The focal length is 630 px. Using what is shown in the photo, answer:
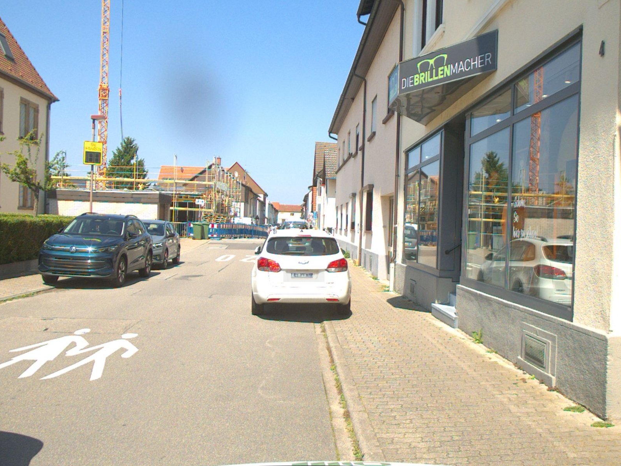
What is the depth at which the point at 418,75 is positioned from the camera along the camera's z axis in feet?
30.9

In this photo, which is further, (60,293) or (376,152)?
(376,152)

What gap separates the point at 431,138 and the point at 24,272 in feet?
36.5

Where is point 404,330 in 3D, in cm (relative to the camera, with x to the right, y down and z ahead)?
(142, 140, 951)

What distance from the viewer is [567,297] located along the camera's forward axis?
664 centimetres

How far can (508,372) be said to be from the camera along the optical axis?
22.0 feet

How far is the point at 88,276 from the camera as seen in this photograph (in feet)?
46.3

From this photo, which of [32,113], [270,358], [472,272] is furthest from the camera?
[32,113]

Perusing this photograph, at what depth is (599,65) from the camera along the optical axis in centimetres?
537

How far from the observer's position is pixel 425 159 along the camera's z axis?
43.1ft

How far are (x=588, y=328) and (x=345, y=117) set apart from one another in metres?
28.7

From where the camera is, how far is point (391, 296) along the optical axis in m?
14.1

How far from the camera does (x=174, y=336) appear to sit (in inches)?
344

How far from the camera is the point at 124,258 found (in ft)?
49.6

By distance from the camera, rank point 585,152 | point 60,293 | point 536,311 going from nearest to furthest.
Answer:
point 585,152 < point 536,311 < point 60,293

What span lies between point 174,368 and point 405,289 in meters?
8.25

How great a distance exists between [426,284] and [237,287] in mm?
5309

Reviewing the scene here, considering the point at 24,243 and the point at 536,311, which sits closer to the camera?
the point at 536,311

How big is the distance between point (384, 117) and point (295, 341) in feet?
36.1

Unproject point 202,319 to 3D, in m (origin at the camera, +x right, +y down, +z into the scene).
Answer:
(-1.82, 1.38, 10.55)

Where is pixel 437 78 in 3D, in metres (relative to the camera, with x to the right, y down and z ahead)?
(1.85, -2.14, 9.08)

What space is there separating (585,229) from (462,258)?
18.0 feet
